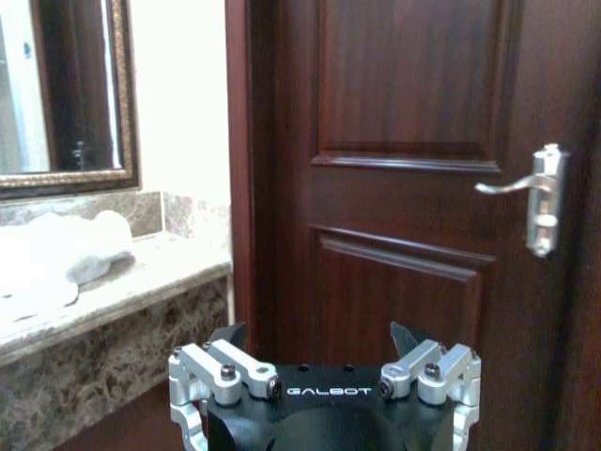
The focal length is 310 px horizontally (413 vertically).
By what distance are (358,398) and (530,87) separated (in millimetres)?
611

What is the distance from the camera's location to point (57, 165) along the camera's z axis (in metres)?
0.856

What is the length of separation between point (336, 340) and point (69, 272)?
0.640 meters

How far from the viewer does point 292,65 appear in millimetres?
824

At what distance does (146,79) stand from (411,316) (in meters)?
0.996

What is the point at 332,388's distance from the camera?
12.8 cm

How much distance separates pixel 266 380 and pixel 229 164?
0.765 m

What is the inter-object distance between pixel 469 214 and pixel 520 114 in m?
0.160

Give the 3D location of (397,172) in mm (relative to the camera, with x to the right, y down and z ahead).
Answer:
(212, -98, 691)

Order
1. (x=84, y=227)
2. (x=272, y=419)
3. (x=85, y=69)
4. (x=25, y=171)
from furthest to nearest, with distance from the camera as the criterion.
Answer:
(x=85, y=69)
(x=25, y=171)
(x=84, y=227)
(x=272, y=419)

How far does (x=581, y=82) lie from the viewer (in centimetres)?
50.0

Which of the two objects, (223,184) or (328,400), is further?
(223,184)

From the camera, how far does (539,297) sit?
0.561m

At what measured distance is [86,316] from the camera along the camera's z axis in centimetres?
60.0

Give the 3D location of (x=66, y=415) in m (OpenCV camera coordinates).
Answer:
(-0.485, 0.284, 0.617)

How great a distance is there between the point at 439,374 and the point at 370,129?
642 mm

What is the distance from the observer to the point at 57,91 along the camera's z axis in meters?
0.846

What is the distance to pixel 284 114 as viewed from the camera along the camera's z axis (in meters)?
0.858

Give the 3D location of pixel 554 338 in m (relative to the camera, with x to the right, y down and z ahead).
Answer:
(0.454, 0.148, 0.551)

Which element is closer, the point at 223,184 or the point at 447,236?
the point at 447,236

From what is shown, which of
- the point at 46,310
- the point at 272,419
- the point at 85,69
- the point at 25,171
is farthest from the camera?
the point at 85,69

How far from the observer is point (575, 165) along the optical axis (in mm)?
514

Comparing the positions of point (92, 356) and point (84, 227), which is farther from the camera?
point (84, 227)
